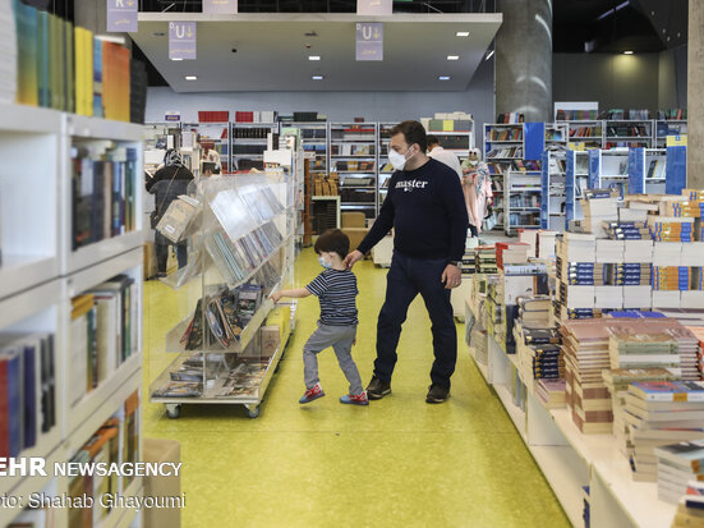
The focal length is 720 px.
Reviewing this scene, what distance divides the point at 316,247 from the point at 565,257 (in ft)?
4.75

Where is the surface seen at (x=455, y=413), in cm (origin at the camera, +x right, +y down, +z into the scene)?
(61, 88, 422)

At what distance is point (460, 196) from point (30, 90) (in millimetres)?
3091

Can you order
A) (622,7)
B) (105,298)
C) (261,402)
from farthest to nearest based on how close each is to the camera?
(622,7) → (261,402) → (105,298)

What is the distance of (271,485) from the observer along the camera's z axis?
10.6ft

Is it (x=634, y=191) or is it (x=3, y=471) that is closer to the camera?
(x=3, y=471)

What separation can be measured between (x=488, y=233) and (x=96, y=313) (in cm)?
1427

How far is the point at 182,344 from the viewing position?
4.12m

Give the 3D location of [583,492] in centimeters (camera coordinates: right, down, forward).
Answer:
(91, 90, 283)

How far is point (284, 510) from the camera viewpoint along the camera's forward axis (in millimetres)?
2962

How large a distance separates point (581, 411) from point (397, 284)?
5.65ft

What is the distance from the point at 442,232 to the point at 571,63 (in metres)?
17.1

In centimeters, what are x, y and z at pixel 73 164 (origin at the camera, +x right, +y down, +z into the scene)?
(-63, -23, 161)

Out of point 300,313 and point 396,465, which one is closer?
point 396,465

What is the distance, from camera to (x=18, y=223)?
1.49m

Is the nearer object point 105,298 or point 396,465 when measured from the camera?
point 105,298

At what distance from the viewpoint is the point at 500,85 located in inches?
599

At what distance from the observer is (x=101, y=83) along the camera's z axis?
5.90 ft

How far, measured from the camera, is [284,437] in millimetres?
3812

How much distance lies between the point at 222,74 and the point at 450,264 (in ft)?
47.1

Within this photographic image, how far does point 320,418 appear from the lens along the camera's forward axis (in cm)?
412

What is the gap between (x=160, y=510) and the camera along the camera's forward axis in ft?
7.40

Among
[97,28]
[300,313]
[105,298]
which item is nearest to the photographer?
[105,298]
